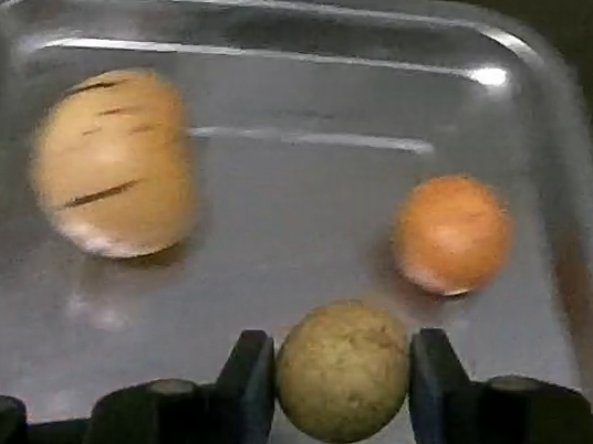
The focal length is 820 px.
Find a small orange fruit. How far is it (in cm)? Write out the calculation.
Position in the image: (453, 231)
Endpoints: (439, 298), (466, 177)
Apparent span = √((466 - 439)² + (298 - 177)²) = 124 px
True span ≈ 3.4 cm
Depth = focal length × true span / apparent span = 820 × 3.4 / 124 = 22.5 cm
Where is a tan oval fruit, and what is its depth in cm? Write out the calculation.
Position in the image: (112, 161)
Endpoints: (103, 73), (120, 259)
Apparent span = √((120 - 103)² + (259 - 73)²) = 187 px
True span ≈ 4.6 cm
Depth = focal length × true span / apparent span = 820 × 4.6 / 187 = 20.2 cm
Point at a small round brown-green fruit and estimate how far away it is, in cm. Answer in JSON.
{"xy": [339, 399], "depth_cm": 13.3}
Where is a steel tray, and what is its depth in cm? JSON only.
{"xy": [269, 74], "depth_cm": 26.4}
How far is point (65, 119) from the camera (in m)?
0.192
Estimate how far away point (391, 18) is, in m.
0.274
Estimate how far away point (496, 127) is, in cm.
27.4
